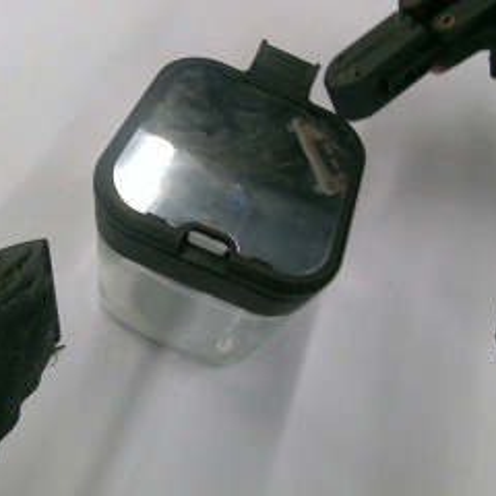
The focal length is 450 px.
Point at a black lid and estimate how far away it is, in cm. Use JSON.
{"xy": [228, 207], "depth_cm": 12.8}
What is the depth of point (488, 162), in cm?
30.2
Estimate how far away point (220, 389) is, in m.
0.187
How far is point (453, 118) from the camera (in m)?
0.315
